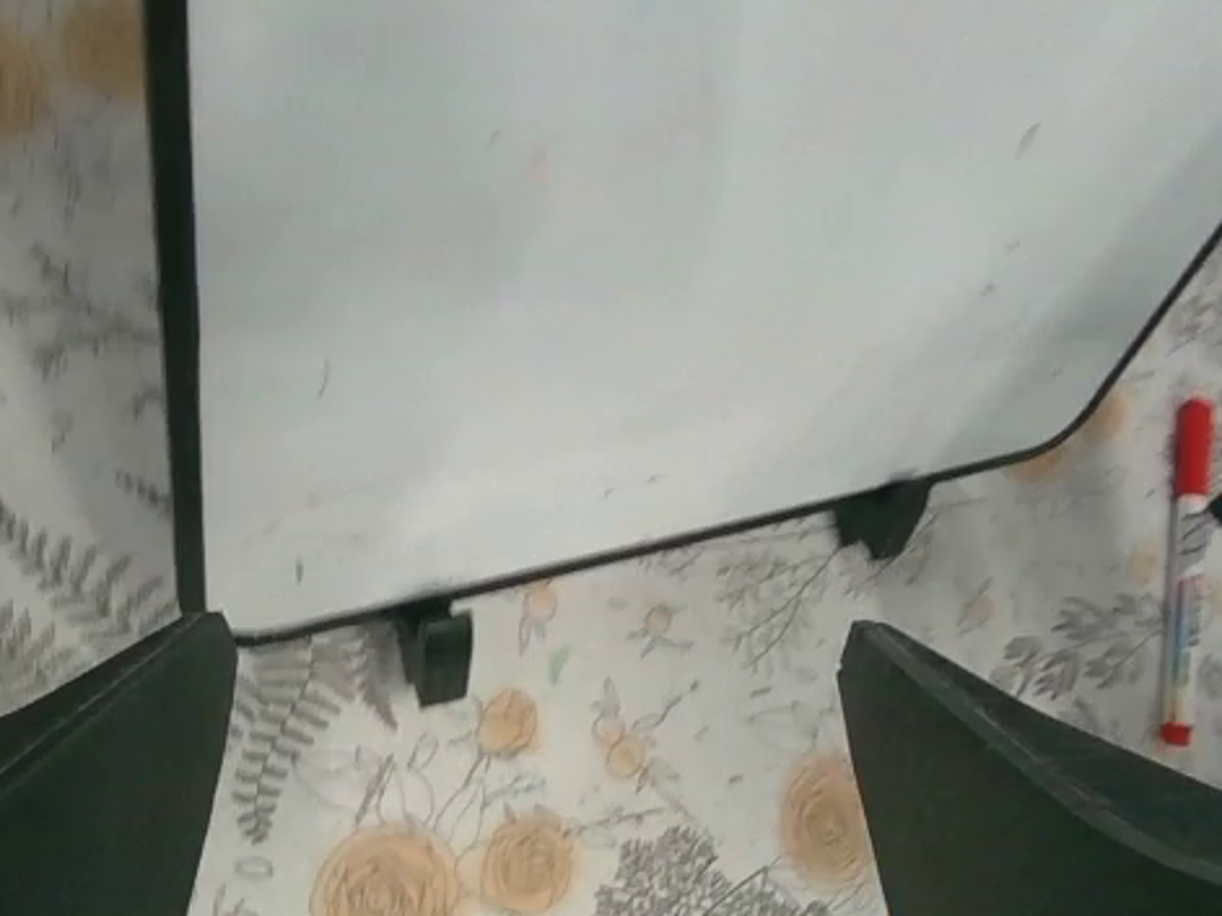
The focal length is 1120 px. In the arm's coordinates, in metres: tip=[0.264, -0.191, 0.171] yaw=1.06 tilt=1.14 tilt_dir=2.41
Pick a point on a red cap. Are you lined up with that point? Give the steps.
Red cap: at (1194, 432)
Spot straight below the gripper: (288, 698)
Gap right in the picture ≈ 0.358 m
Gap up in the picture ≈ 0.114 m
Picture right, in the arm's axes = (cos(yaw), sin(yaw)) = (cos(1.06), sin(1.06)) = (0.489, 0.872)
Picture up, in the arm's axes = (-sin(yaw), cos(yaw)) = (-0.872, 0.489)
Move = gap right × picture right + gap up × picture up = 0.358 × (0.489, 0.872) + 0.114 × (-0.872, 0.489) = (0.076, 0.368) m
Target = tip + move = (0.264, -0.191) + (0.076, 0.368) = (0.340, 0.177) m
Length of the move = √(0.076² + 0.368²) = 0.376 m
Lined up (within 0.02 m)? 0.376 ≥ 0.02, so no
